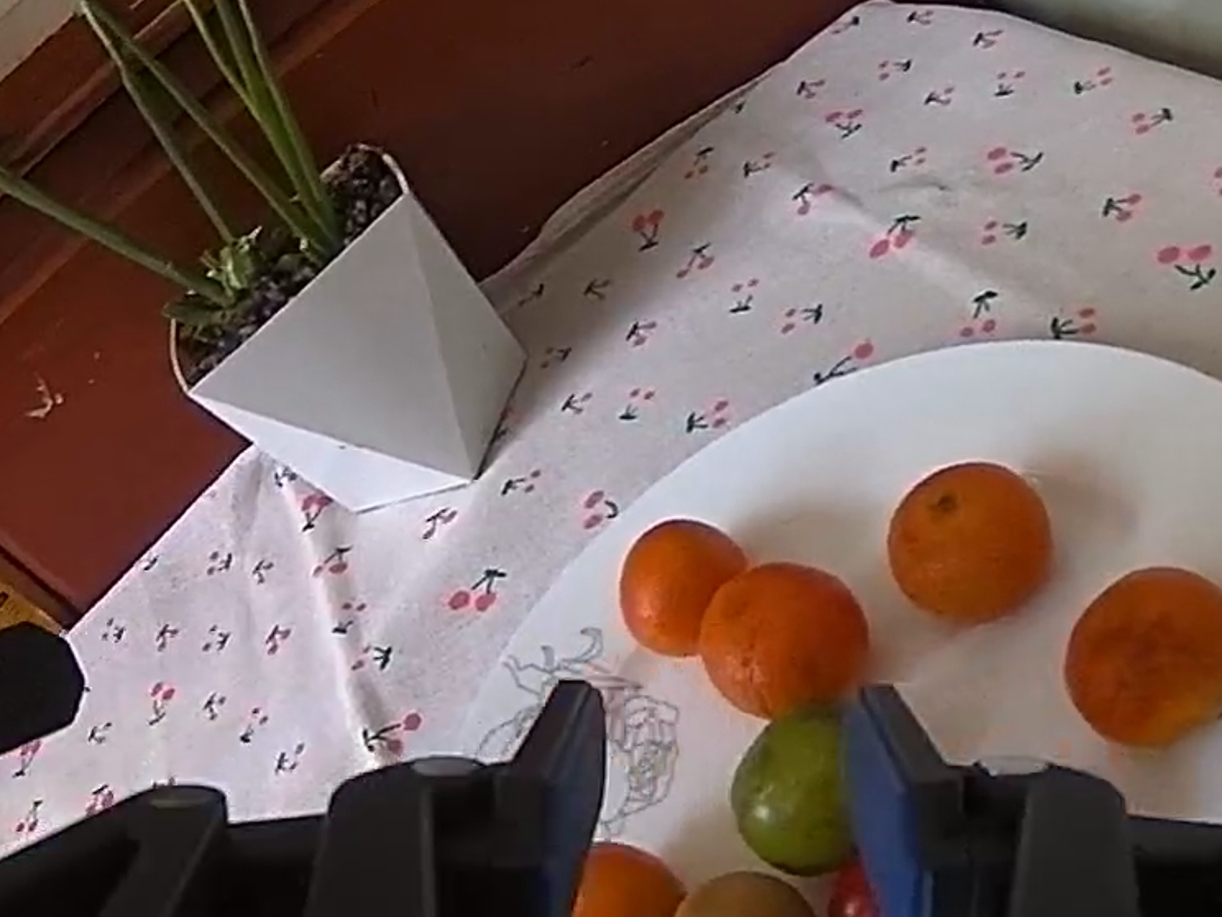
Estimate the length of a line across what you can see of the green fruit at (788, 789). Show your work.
Actual size ≈ 2.8 cm
Endpoints: (781, 717), (797, 872)
Apparent size = √((797 - 781)² + (872 - 717)²) = 156 px
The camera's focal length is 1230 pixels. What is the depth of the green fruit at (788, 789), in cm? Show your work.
Depth = focal length · actual size / apparent size = 1230 · 2.8 / 156 = 22.1 cm
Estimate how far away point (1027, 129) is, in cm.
34.4
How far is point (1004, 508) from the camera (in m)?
0.22
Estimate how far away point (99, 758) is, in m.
0.37
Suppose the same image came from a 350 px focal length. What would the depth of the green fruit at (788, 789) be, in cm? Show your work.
Depth = focal length · actual size / apparent size = 350 · 2.8 / 156 = 6.3 cm
